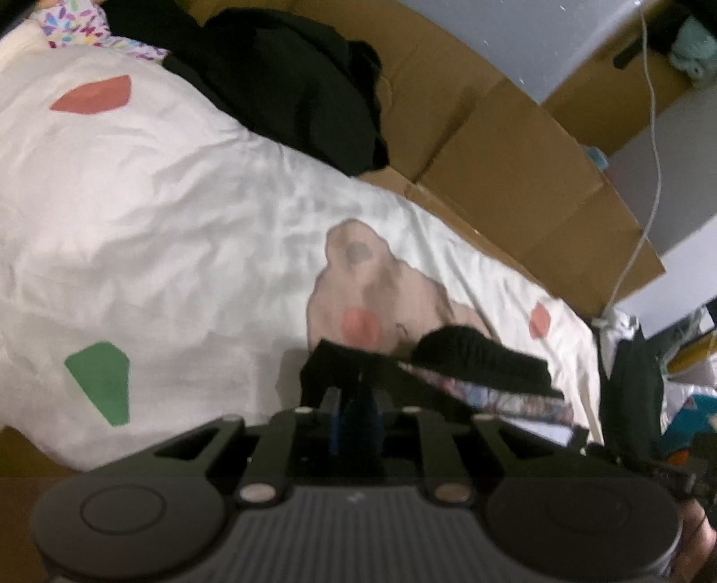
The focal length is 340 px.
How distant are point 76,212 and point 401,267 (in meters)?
0.294

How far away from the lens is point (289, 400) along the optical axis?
8.52 inches

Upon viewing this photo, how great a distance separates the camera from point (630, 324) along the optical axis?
515 millimetres

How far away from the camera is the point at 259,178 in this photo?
28.9 centimetres

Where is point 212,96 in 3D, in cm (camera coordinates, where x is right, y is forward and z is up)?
(-15.3, 28.0, 23.3)

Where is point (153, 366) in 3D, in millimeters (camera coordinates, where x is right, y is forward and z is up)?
(-126, 181, -32)

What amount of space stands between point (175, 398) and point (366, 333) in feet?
0.504

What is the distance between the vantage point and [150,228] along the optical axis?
0.215 meters

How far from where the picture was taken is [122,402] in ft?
0.528

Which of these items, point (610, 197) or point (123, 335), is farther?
point (610, 197)

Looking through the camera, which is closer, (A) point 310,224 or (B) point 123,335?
(B) point 123,335

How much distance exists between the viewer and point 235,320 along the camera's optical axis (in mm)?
223

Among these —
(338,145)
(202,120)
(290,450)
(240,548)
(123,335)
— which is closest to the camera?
(240,548)

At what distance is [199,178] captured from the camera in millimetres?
255

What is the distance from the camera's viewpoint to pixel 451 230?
0.418 m

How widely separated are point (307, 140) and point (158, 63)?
208 millimetres

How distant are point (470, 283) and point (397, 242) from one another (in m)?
0.108

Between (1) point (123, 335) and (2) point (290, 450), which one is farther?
(1) point (123, 335)

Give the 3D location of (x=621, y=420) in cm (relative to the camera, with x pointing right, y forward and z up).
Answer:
(44.9, 41.5, -18.0)

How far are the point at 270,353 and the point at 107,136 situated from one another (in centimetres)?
22.4

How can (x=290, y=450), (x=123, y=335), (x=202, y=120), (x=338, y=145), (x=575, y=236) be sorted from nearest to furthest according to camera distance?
(x=290, y=450) → (x=123, y=335) → (x=202, y=120) → (x=338, y=145) → (x=575, y=236)

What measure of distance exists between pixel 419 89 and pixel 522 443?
0.434 meters

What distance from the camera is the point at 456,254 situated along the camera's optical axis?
390 mm
